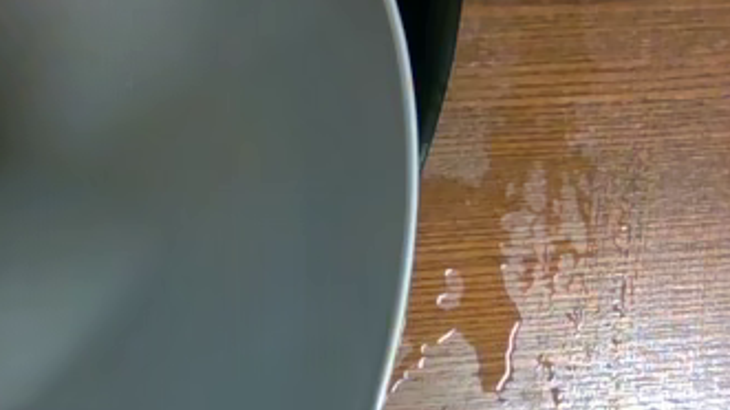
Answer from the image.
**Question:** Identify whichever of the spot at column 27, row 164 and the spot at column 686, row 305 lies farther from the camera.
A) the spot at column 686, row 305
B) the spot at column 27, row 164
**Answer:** A)

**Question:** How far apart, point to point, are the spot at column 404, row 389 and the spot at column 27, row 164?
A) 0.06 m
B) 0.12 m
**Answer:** B)

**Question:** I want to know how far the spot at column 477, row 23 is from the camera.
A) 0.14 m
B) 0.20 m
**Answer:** B)

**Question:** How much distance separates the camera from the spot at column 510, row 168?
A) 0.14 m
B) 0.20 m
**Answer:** B)

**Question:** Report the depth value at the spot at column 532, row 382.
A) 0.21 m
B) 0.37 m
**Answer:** A)

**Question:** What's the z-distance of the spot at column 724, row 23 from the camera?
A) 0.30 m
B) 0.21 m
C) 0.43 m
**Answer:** B)

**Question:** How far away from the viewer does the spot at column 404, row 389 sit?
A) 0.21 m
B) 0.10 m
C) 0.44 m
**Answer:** A)

